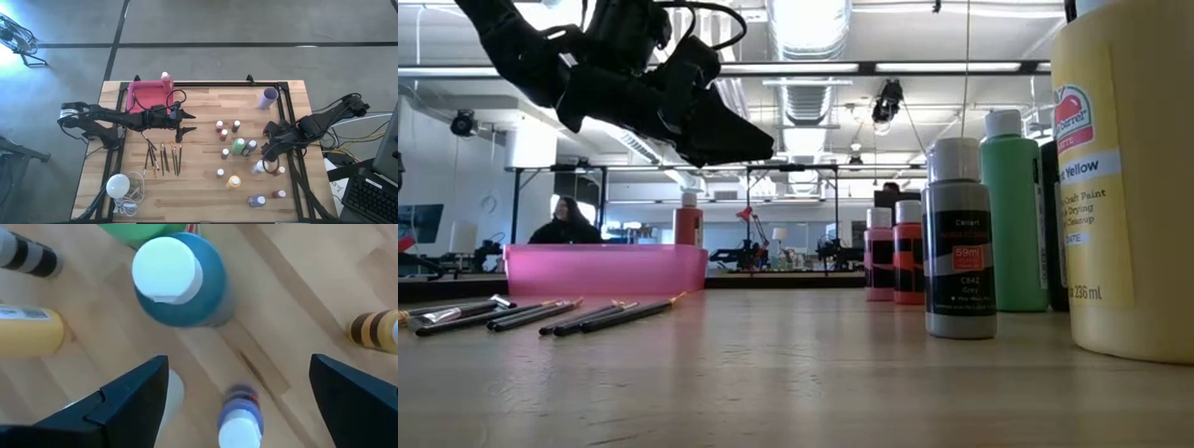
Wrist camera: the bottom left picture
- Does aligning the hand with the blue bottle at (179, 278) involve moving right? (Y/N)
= N
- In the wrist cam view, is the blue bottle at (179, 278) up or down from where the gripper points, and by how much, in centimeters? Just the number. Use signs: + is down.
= -3.2
